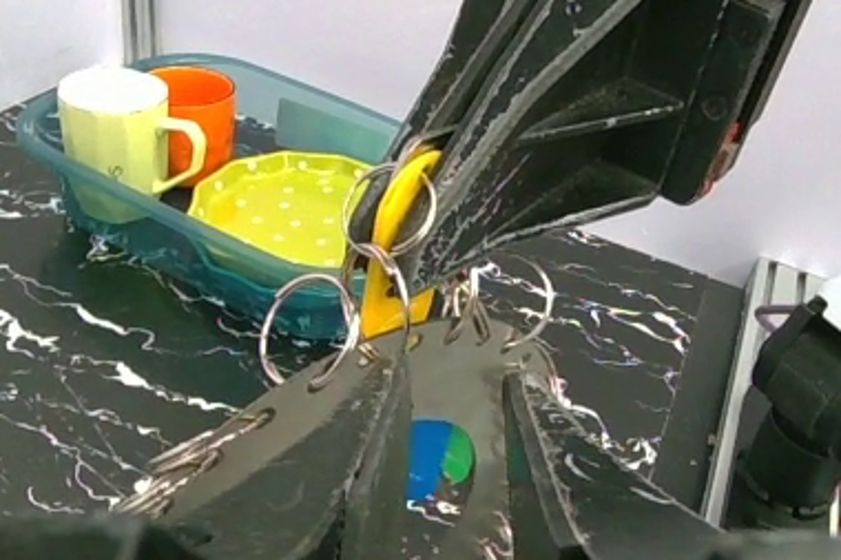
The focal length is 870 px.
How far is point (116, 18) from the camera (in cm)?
97.1
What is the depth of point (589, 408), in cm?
66.1
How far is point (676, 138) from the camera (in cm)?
19.8
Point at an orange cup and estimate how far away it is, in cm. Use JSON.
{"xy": [200, 94], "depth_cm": 80.1}
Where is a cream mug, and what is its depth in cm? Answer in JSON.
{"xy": [111, 109], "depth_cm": 65.9}
